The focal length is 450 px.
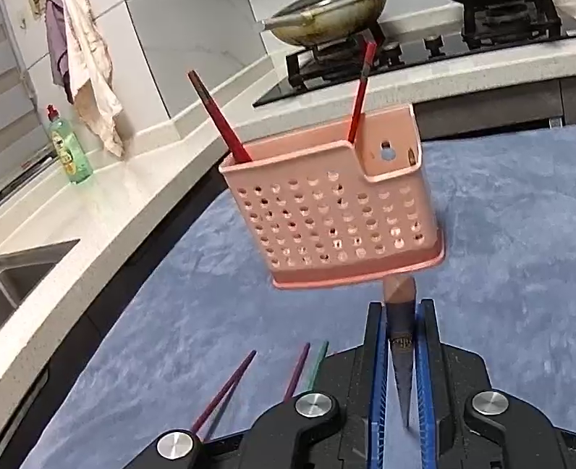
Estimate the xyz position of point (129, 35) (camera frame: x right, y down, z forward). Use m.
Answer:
(-0.383, -0.430, 0.909)

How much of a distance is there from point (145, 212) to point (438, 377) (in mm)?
697

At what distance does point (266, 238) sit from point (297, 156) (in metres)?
0.10

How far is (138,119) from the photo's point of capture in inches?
40.59

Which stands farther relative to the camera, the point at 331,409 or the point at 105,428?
the point at 105,428

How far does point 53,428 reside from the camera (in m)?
0.43

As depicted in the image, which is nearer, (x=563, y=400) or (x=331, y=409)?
(x=331, y=409)

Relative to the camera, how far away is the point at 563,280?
32.8 cm

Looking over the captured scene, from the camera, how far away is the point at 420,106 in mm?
782

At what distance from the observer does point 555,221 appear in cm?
39.2

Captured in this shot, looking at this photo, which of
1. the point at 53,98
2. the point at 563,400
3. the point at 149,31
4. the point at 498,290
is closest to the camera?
the point at 563,400

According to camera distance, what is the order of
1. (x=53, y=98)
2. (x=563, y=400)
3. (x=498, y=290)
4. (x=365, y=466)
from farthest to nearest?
1. (x=53, y=98)
2. (x=498, y=290)
3. (x=563, y=400)
4. (x=365, y=466)

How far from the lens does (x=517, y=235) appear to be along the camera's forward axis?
1.313 ft

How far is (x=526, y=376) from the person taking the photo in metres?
0.28

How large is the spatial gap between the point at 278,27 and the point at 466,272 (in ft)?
2.72

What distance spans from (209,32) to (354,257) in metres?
0.97

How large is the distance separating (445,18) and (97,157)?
3.493ft

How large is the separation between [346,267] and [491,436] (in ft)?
1.24

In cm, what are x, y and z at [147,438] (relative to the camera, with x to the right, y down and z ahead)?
(-13.9, 18.5, 37.3)

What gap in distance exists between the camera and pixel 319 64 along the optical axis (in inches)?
42.48

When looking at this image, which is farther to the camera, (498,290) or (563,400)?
(498,290)

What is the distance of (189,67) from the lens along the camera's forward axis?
3.519 ft

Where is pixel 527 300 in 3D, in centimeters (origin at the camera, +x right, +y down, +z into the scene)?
(19.5, 5.8, 33.1)
